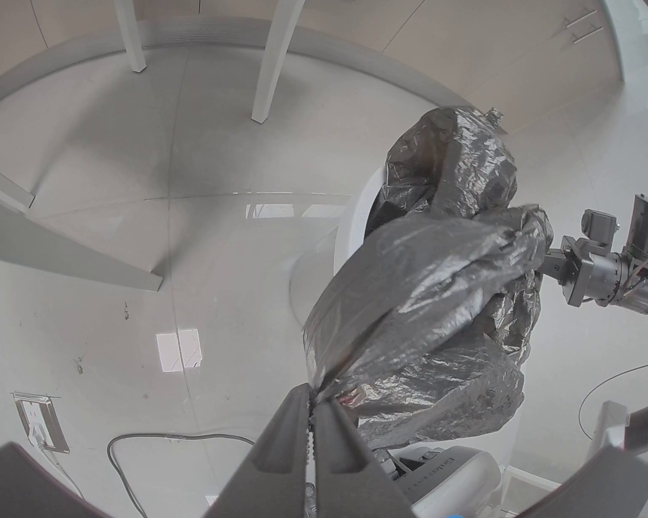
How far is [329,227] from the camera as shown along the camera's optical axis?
431 mm

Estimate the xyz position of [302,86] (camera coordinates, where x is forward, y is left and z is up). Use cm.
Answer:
(47.5, 4.5, 44.3)

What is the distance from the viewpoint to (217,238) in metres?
0.333

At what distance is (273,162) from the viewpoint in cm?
40.3

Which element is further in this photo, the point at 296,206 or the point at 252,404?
the point at 296,206

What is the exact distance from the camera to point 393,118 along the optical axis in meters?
0.593

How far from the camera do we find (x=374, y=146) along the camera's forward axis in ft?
1.734

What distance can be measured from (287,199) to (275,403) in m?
0.367

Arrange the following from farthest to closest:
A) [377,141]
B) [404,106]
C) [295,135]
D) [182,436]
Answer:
[404,106], [377,141], [295,135], [182,436]

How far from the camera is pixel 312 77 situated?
0.495 metres

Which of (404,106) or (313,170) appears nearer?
(313,170)

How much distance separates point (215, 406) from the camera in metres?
0.272

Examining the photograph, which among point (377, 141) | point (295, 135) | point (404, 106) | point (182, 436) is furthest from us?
point (404, 106)

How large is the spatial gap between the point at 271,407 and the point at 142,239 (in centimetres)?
35.3

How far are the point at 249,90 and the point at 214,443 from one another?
70.6 centimetres

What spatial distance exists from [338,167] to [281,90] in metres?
0.244

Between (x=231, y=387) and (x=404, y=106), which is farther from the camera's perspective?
(x=404, y=106)

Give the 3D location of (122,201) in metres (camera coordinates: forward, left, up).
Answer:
(0.275, 0.338, 0.105)

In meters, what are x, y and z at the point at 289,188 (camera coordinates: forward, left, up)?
(0.407, 0.064, 0.135)

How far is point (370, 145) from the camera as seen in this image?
52.3 centimetres

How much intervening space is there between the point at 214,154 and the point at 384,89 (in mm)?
606

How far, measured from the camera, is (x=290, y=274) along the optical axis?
0.370 metres

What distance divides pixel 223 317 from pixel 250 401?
0.148 m
